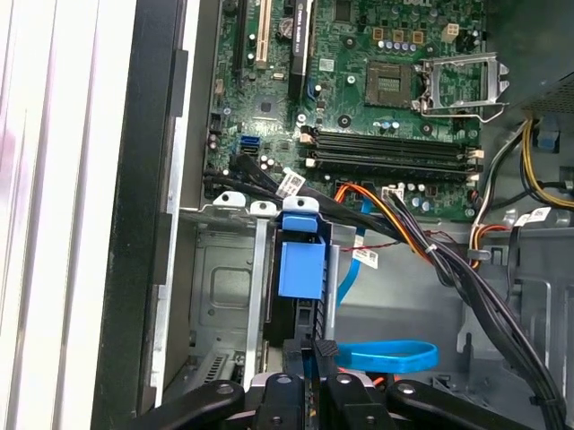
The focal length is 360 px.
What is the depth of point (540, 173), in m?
0.334
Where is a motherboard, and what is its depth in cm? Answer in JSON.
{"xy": [321, 81], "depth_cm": 32.2}
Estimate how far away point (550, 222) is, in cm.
23.5
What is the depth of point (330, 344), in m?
0.154
